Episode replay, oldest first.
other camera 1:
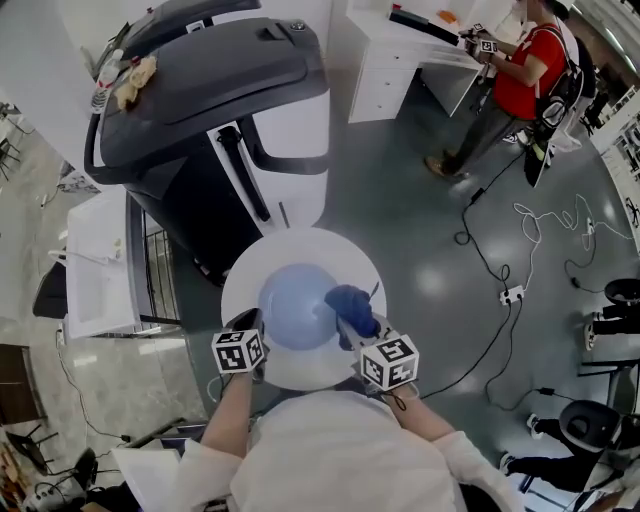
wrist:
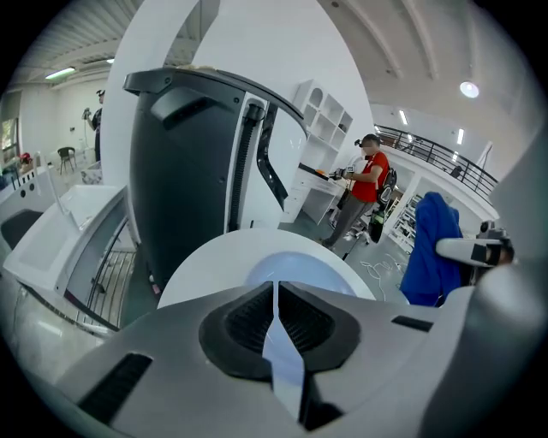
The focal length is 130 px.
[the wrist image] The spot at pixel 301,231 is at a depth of 1.828 m.
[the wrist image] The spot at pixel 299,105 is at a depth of 1.317 m.
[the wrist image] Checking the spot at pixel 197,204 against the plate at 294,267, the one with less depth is the plate at 294,267.
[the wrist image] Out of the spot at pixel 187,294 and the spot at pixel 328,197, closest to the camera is the spot at pixel 187,294.
